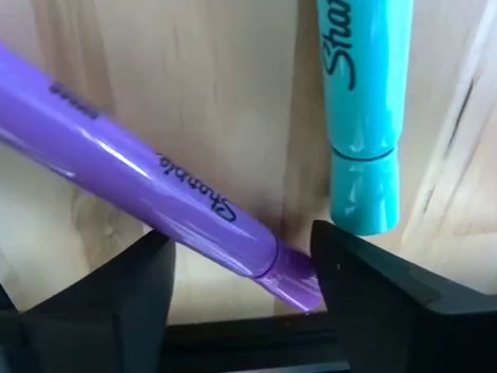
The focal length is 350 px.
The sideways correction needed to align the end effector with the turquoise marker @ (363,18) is 1.7 cm right.
